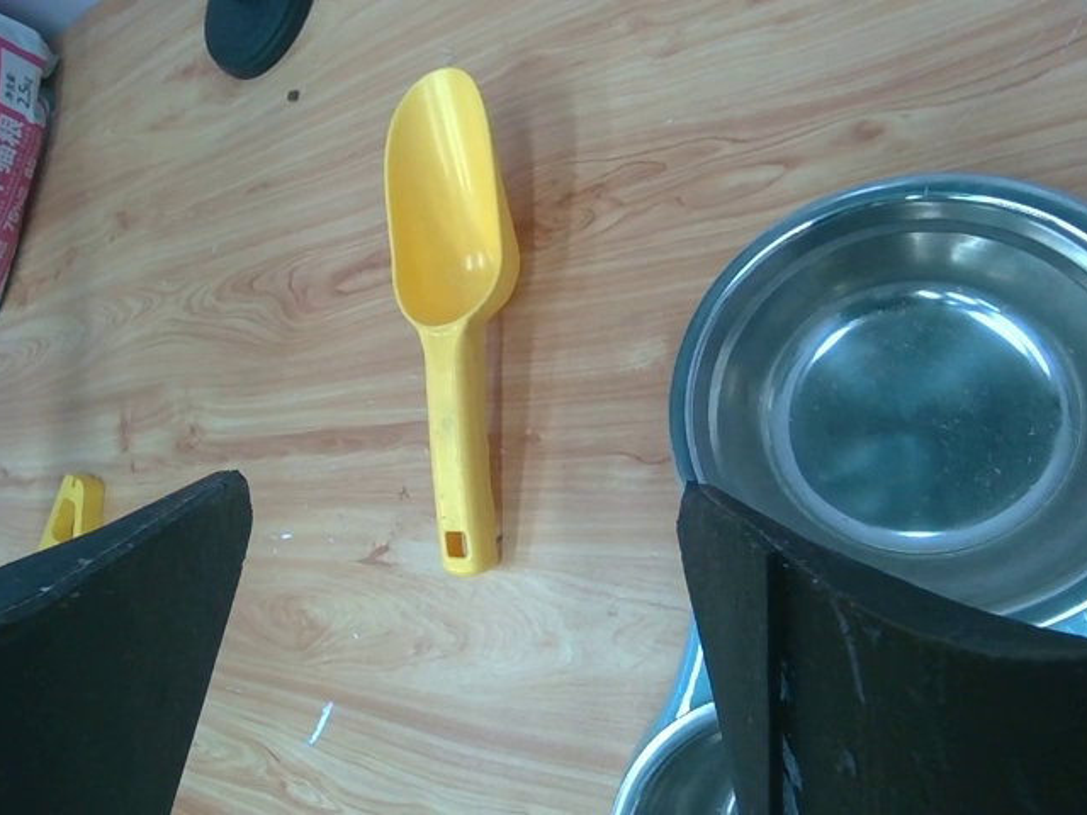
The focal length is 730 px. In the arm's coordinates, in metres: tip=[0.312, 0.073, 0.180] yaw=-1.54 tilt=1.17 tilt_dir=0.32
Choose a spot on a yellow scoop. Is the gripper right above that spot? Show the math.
Yellow scoop: pixel (450, 221)
Where the gripper would land: (723, 519)
Error right in the image: about -0.110 m
Error up in the image: about 0.142 m
Image right, in the arm's axes = (cos(yaw), sin(yaw)) = (cos(-1.54), sin(-1.54)) = (0.031, -1.000)
Image up, in the arm's axes = (-sin(yaw), cos(yaw)) = (1.000, 0.031)
Move = error right * image right + error up * image up = -0.110 * (0.031, -1.000) + 0.142 * (1.000, 0.031) = (0.139, 0.114) m
Goal = tip + move = (0.312, 0.073) + (0.139, 0.114) = (0.451, 0.187) m
Length of the move = sqrt(0.139^2 + 0.114^2) = 0.180 m
Lined up (within 0.02 m)? 0.180 >= 0.02, so no
